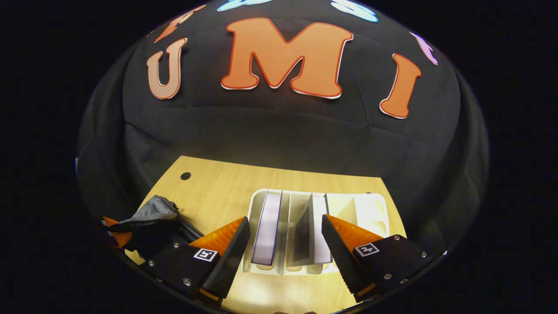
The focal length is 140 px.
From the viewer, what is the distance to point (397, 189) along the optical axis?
0.694 m

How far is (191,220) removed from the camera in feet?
1.227

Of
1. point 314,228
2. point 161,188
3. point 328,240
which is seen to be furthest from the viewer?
point 161,188

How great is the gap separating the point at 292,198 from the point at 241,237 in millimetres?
228

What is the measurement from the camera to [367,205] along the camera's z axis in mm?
308

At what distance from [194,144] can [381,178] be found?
1.008 m

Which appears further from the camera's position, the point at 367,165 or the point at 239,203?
the point at 367,165

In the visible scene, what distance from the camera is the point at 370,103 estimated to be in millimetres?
354

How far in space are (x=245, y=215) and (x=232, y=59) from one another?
0.568 meters

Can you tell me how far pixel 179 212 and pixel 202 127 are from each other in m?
0.398

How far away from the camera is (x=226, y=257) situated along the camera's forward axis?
71mm

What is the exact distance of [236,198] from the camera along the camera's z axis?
484 millimetres

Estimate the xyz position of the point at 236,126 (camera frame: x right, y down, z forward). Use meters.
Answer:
(-0.166, -0.147, 0.498)

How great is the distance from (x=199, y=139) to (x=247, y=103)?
0.312m

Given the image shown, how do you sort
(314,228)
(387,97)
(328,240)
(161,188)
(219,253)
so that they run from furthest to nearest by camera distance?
1. (161,188)
2. (387,97)
3. (314,228)
4. (328,240)
5. (219,253)

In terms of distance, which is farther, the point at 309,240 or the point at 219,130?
the point at 219,130

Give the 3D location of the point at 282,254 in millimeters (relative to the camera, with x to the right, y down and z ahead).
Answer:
(7, 299, 310)

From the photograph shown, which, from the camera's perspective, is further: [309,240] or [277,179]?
[277,179]

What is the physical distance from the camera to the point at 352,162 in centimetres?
57.7

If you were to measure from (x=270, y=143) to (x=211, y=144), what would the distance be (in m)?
0.273

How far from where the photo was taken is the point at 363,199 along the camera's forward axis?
0.314m

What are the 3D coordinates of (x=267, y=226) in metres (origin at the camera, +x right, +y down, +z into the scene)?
(-0.019, 0.113, 0.191)

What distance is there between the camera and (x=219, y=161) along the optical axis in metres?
0.659
